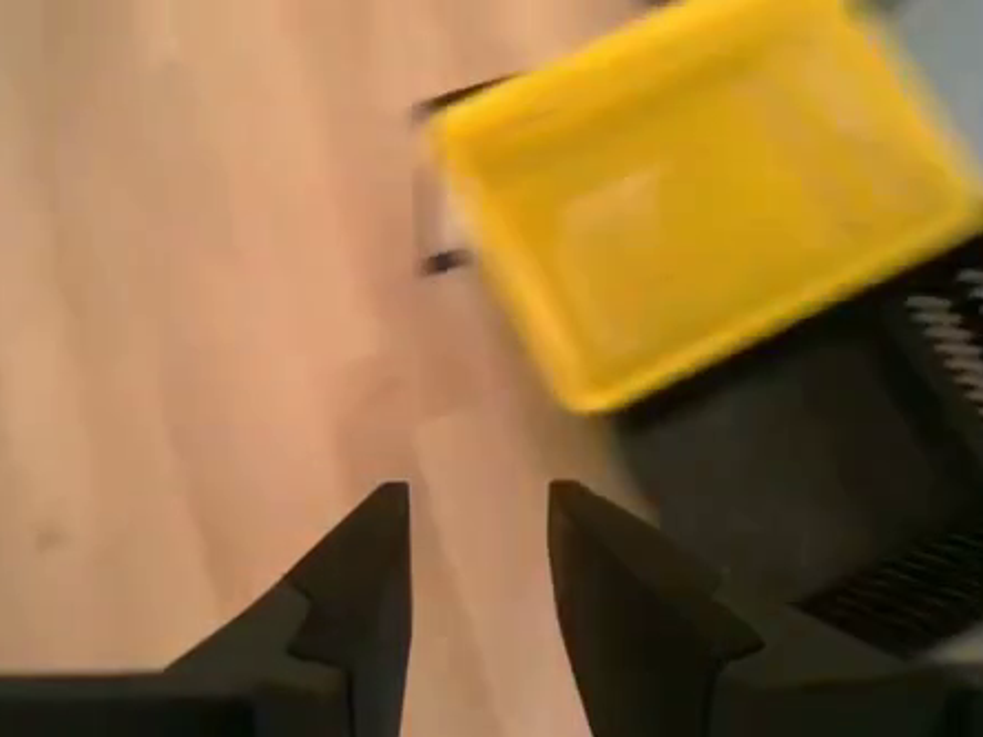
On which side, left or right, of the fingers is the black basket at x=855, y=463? right
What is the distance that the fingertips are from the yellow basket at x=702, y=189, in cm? 24.0 cm
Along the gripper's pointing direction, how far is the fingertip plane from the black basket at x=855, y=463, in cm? 16.0 cm
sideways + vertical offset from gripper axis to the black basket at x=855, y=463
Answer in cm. right: 16.7 cm, then down: 6.8 cm
